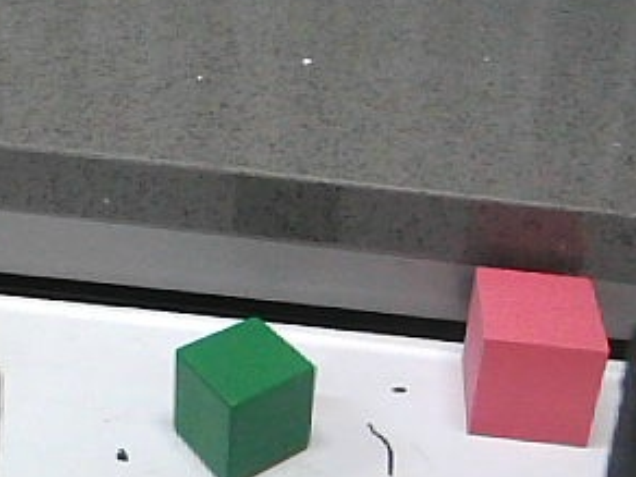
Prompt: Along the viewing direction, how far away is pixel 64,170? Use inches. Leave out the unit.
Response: 22.4

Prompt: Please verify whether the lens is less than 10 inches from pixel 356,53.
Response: Nope.

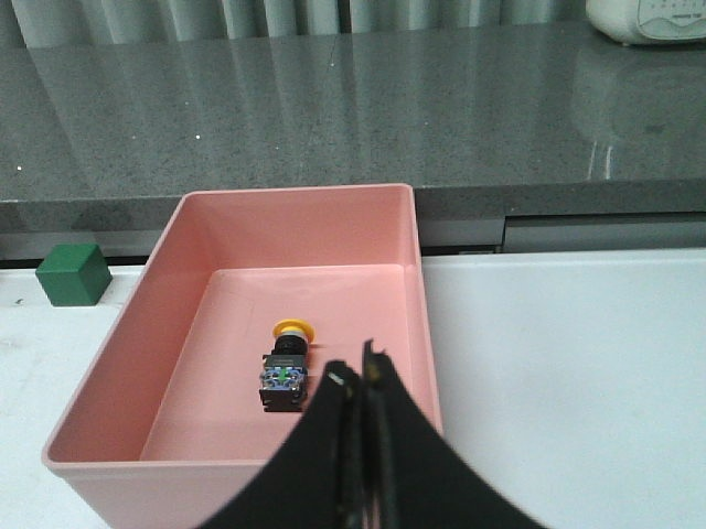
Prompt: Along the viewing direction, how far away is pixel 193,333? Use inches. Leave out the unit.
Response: 21.3

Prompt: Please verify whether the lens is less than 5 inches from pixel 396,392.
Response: Yep.

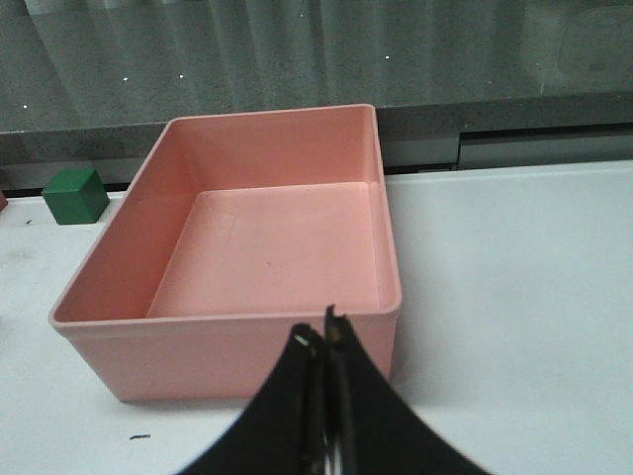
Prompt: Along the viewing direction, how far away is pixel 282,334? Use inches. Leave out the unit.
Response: 12.9

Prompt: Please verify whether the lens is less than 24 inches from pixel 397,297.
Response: Yep.

